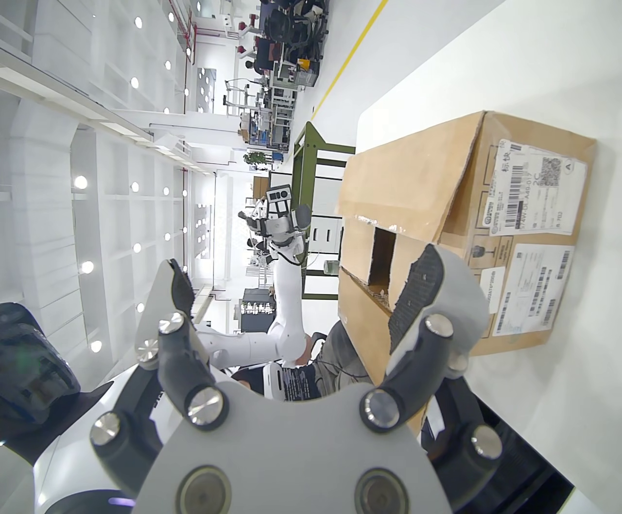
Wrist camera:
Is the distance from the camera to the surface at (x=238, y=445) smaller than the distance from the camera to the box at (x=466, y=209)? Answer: Yes
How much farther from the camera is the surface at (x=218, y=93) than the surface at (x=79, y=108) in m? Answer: 2.86 meters
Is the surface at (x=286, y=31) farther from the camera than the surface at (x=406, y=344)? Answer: Yes
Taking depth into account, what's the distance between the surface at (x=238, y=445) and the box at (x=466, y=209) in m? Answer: 0.23 meters
